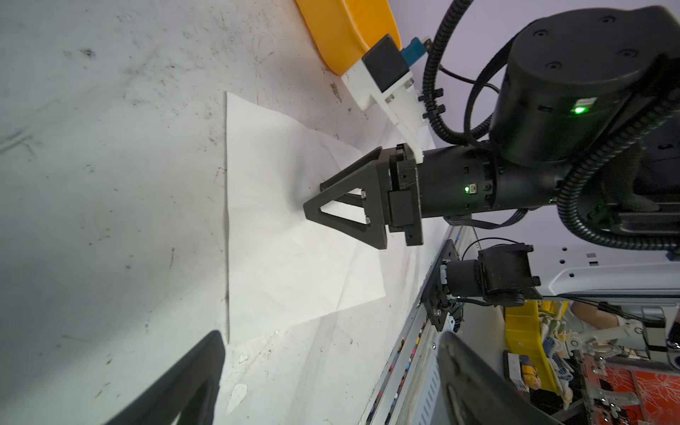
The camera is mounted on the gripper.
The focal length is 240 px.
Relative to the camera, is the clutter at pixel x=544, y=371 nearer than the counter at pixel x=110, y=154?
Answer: no
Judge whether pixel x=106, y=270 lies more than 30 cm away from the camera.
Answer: no
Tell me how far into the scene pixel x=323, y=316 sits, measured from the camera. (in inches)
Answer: I'd estimate 9.5 in.
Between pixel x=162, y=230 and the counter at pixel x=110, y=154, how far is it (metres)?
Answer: roughly 0.053 m
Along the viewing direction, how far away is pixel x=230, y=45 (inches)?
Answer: Somewhere near 9.0 in.
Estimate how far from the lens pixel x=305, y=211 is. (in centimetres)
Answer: It's 22.6 cm away.
